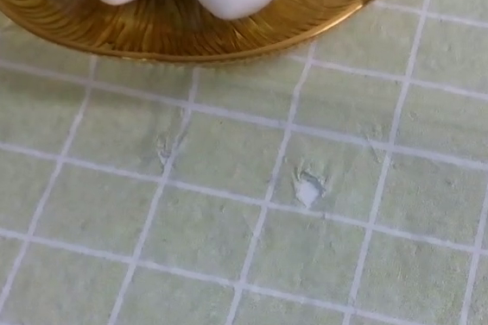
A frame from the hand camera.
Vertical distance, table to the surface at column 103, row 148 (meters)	0.000
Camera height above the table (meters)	0.320
